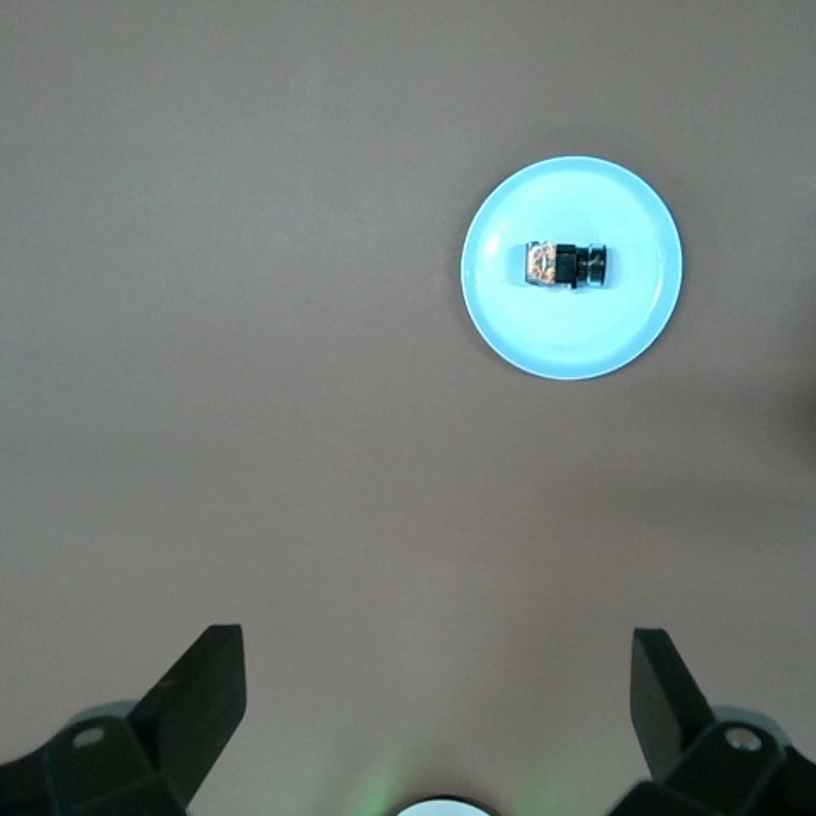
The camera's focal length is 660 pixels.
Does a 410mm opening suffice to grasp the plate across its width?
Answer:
yes
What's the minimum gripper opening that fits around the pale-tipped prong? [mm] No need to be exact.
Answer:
not visible
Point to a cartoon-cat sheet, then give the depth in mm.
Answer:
no cartoon-cat sheet visible
